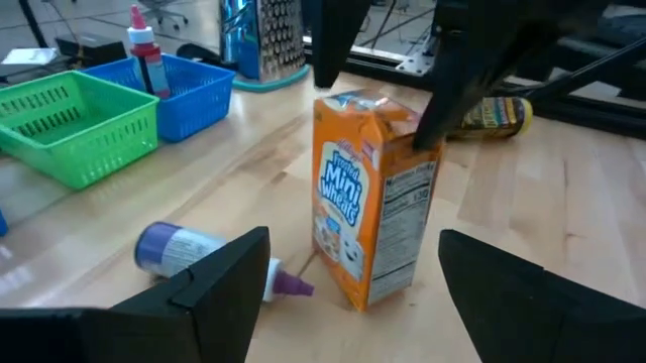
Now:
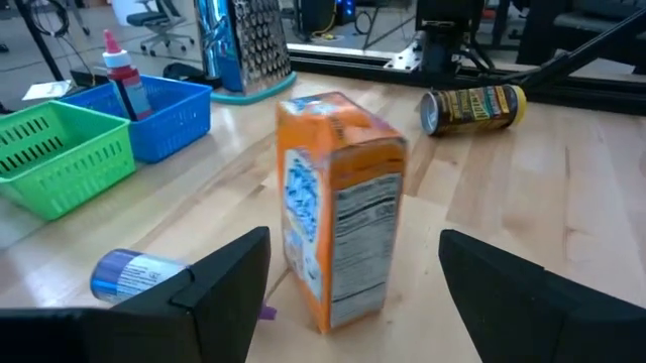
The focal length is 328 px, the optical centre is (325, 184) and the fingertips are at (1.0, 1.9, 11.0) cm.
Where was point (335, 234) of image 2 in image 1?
[381, 217]
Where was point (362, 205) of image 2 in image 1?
[404, 190]
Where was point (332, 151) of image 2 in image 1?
[383, 142]
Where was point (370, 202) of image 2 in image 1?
[410, 187]
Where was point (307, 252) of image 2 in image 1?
[346, 235]
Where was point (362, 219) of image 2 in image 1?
[403, 203]
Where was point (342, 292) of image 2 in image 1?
[380, 271]
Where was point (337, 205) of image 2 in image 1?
[385, 190]
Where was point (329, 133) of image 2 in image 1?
[377, 126]
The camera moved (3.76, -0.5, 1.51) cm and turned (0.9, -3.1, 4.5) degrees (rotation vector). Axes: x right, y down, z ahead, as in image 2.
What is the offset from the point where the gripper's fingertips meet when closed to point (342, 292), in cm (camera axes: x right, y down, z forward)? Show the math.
Same point in image 1: (380, 271)
Lens distortion: small
With the camera's turn undone = (380, 271) rotated by (-0.9, 3.1, -4.5) degrees = (406, 272)
Shift in x = 406 - 342 = 64 px
Pixels from centre = 406 - 325 = 81 px
Depth = (focal length * move right - pixels from centre * move ahead) / shift = (328 * 3.76 - 81 * 1.51) / 64 = (1233.28 - 122.31) / 64 = 1110.97 / 64 = 17.4 cm
Right of the camera = (x - centre x) * depth / focal length = (342 - 325) * 17.4 / 328 = 0.9 cm
Down from the camera = (y - centre y) * depth / focal length = (292 - 184) * 17.4 / 328 = 5.7 cm
From the fingertips = (right, down, depth) - fingertips = (0.9, 5.7, 17.4) - (1.0, 1.9, 11.0) = (-0.1, 3.8, 6.4) cm
Between the fingers? no
